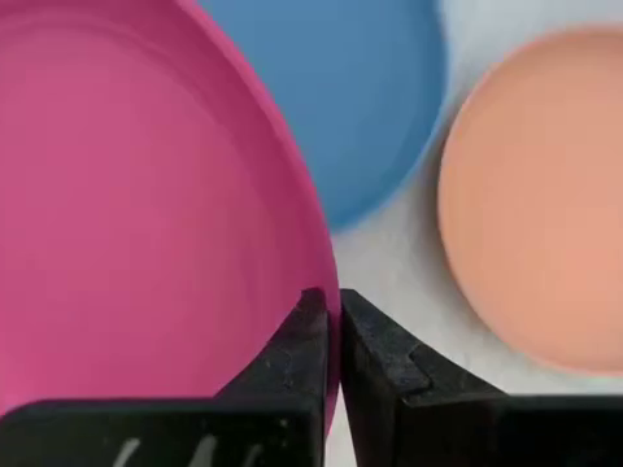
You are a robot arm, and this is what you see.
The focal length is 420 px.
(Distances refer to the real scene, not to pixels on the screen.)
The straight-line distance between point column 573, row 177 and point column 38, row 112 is 28 centimeters.
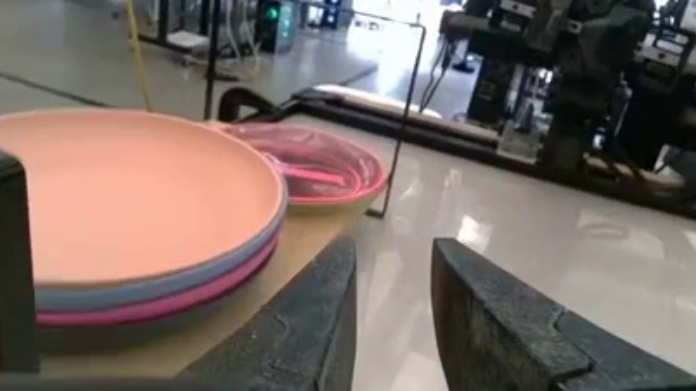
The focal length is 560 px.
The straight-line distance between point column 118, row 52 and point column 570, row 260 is 393 centimeters.
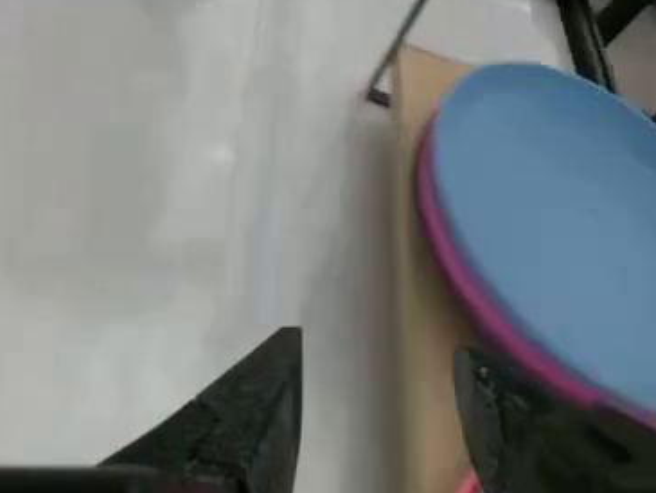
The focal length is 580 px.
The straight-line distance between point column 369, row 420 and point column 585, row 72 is 36 centimeters.
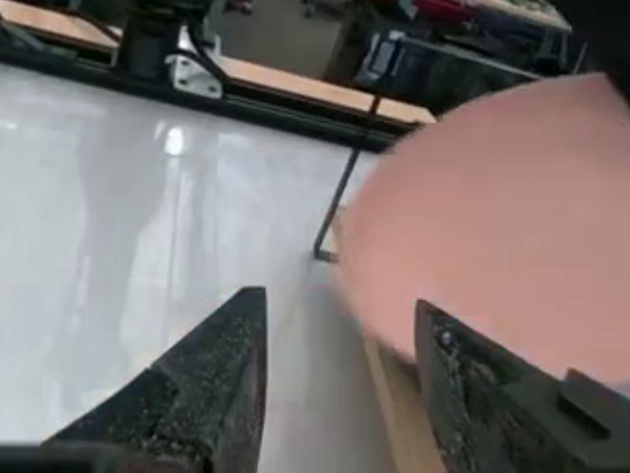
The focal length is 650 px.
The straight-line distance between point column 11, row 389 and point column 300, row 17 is 354 centimeters.
